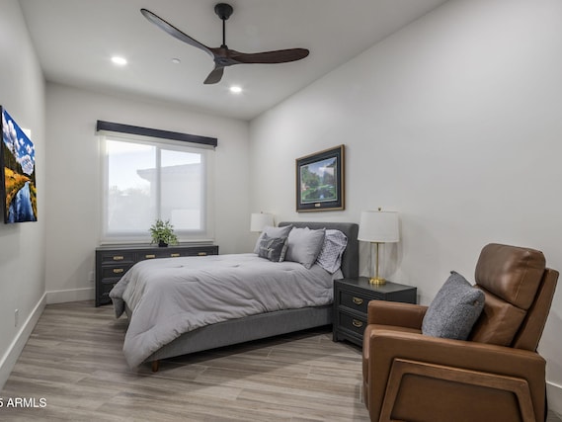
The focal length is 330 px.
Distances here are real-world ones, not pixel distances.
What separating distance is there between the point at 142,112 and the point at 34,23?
201 cm

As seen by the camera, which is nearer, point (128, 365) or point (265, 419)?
point (265, 419)

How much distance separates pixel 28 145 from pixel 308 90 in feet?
10.2

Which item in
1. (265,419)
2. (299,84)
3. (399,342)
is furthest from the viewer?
(299,84)

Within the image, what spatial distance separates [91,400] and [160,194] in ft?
11.5

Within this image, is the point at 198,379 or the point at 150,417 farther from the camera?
the point at 198,379

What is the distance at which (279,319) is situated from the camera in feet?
9.96

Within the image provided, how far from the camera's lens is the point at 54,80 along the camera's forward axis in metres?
4.44

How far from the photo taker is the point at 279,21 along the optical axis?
299 cm

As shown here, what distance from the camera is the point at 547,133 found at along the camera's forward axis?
203 centimetres

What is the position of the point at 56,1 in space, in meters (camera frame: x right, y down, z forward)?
(-1.86, -1.74, 2.79)

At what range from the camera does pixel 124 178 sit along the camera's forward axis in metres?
5.01

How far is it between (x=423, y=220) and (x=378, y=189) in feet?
2.01

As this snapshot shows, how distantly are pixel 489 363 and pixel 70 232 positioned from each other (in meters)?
4.96

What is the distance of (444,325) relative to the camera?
1634mm

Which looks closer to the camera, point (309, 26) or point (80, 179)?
point (309, 26)

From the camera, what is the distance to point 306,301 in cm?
318

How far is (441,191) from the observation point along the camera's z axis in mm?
2696

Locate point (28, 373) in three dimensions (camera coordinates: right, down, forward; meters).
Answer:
(-1.85, 1.19, 2.48)

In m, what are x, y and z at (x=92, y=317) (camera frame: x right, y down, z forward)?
(-2.17, 1.23, 3.86)

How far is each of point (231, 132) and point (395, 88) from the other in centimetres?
336

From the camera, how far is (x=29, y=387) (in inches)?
89.1

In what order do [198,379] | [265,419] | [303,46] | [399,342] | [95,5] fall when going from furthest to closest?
[303,46] > [95,5] > [198,379] > [265,419] > [399,342]
